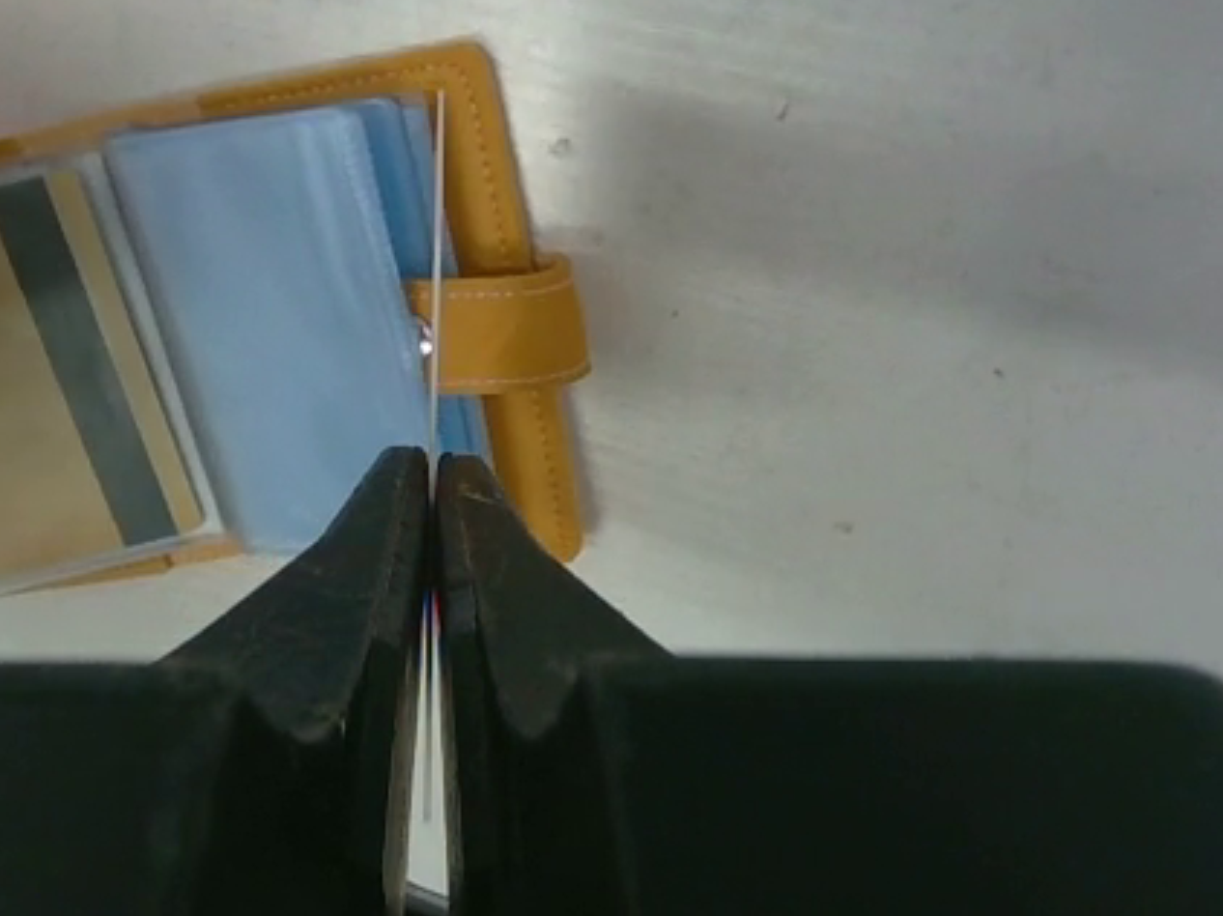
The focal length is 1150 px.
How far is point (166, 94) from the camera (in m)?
0.225
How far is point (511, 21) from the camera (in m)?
0.196
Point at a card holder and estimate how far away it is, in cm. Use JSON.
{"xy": [126, 334], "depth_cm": 23.9}
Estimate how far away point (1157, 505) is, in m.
0.192
